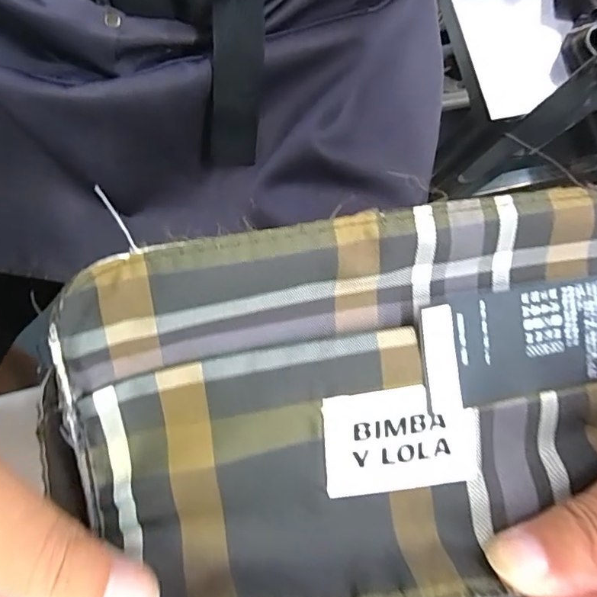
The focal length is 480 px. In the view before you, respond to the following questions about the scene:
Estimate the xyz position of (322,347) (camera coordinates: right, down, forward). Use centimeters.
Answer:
(0.7, 1.4, 15.0)

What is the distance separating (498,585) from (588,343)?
3.14 inches

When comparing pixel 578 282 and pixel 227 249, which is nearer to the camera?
pixel 227 249

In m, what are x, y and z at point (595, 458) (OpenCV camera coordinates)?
(0.097, 0.052, 0.172)

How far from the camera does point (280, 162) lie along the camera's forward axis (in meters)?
0.319

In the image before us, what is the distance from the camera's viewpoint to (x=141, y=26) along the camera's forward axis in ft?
0.955

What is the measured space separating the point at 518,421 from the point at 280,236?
102 millimetres

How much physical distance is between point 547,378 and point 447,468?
44 millimetres

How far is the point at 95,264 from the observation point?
4.70 inches

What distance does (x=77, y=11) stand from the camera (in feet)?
0.940

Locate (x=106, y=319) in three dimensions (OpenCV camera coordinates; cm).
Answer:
(-5.2, 0.5, 12.6)

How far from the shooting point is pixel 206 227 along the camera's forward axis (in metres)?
0.384

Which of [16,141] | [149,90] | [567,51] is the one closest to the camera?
[149,90]

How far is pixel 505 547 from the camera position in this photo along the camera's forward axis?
6.18 inches

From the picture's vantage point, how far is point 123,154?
33.6cm

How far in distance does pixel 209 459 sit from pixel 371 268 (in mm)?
76

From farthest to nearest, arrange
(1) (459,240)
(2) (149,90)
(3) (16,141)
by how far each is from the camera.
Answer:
(3) (16,141), (2) (149,90), (1) (459,240)

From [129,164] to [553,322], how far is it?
0.974ft

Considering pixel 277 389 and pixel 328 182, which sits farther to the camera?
pixel 328 182

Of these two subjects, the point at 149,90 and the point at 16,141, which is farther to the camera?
the point at 16,141

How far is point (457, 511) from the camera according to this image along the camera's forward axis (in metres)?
0.170

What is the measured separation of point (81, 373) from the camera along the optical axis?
0.131 m

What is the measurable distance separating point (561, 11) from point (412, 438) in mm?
627
